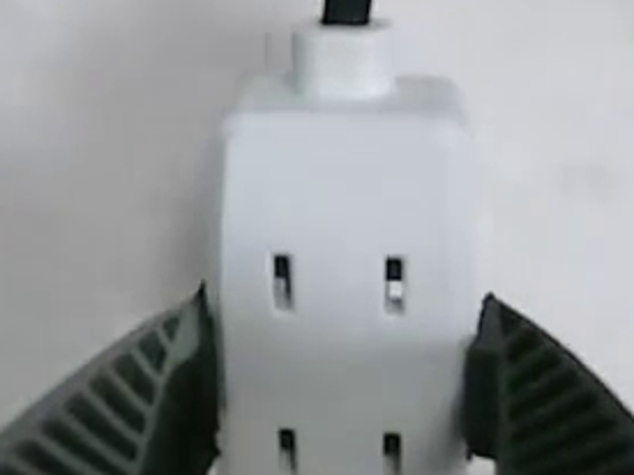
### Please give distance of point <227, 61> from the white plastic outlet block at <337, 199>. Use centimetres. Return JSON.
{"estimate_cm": 3.6}

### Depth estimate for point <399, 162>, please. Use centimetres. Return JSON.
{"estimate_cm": 11.3}

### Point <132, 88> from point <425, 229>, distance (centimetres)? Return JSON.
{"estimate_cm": 5.1}

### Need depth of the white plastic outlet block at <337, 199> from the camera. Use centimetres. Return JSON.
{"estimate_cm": 11.4}

